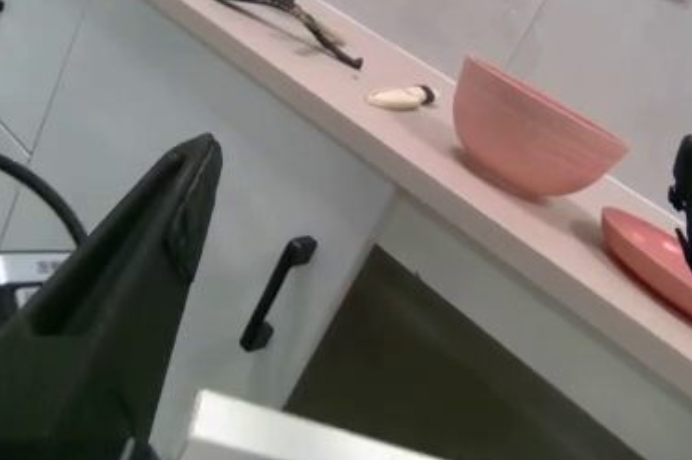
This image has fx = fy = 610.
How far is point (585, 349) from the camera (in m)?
0.328
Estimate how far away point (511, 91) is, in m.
0.424
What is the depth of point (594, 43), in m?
0.922
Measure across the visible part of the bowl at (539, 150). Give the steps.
Actual size ≈ 12.2 cm
Endpoints: (454, 102), (593, 181)
Size in the image = √((593 − 454)² + (181 − 102)²) = 160 px
